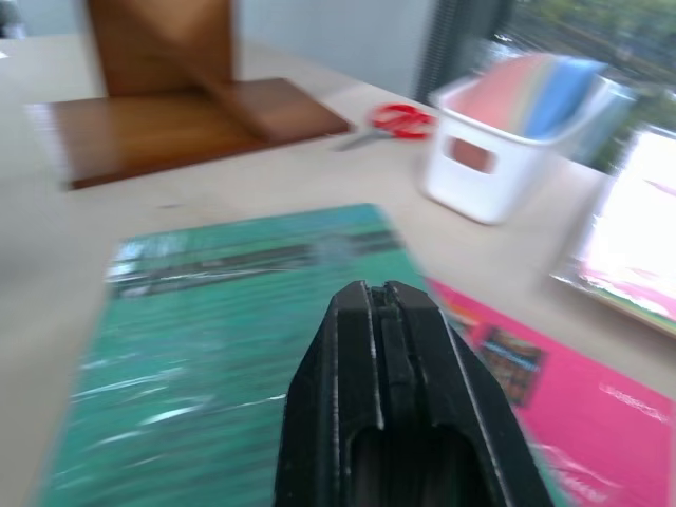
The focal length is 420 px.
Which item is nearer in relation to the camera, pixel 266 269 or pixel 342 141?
pixel 266 269

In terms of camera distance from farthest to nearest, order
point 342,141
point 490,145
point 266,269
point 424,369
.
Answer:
1. point 342,141
2. point 490,145
3. point 266,269
4. point 424,369

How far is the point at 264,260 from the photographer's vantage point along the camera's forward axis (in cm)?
20.6

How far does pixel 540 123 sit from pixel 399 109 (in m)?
0.239

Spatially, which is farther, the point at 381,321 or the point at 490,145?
the point at 490,145

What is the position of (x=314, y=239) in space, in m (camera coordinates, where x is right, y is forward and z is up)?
(-0.009, 0.221, 0.007)

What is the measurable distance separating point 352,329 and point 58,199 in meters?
0.325

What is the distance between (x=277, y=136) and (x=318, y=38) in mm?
507

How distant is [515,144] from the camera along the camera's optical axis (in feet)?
0.993

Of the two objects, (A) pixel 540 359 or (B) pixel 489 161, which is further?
(B) pixel 489 161

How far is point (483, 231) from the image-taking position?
1.159ft

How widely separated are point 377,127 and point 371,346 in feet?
1.495

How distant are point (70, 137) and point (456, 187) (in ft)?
1.137

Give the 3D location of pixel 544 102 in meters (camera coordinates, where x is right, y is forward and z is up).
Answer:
(0.167, 0.323, 0.118)

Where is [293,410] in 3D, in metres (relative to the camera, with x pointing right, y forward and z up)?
(-0.006, 0.062, -0.023)

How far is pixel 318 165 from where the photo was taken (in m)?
0.405

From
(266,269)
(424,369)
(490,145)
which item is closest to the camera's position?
(424,369)

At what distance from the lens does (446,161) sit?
1.143 feet

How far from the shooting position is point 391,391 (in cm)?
6.2

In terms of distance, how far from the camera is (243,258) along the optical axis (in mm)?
207

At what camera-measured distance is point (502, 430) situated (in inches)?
2.27

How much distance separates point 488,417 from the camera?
0.192 feet

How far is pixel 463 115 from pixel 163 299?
0.251 meters
